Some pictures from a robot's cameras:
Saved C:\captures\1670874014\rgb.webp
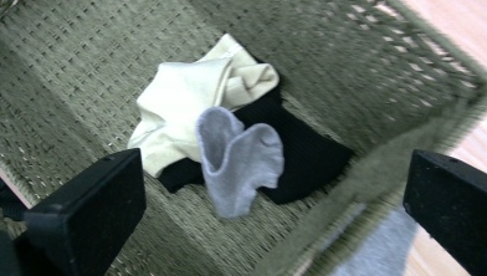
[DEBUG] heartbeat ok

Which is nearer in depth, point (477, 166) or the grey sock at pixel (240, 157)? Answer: grey sock at pixel (240, 157)
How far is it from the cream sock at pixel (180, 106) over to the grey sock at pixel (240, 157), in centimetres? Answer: 7.3
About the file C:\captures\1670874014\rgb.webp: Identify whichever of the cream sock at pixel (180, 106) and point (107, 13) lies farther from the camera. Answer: point (107, 13)
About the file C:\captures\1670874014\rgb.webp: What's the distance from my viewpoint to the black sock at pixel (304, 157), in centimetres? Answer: 22.9
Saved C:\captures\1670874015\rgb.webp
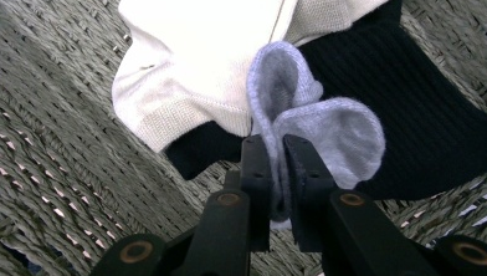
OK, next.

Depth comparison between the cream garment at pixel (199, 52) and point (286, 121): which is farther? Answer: cream garment at pixel (199, 52)
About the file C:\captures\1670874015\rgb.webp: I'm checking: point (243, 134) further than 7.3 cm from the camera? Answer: yes
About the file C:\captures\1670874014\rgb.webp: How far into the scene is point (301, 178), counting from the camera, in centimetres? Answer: 23.1
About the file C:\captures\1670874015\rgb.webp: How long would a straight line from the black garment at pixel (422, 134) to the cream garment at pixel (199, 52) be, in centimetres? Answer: 10.9
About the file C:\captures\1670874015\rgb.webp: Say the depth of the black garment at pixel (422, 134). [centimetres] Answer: 12.2
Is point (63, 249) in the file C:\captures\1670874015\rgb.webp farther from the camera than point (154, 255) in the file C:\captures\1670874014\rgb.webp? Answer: no
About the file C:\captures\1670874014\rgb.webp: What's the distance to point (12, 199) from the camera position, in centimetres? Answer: 29.3
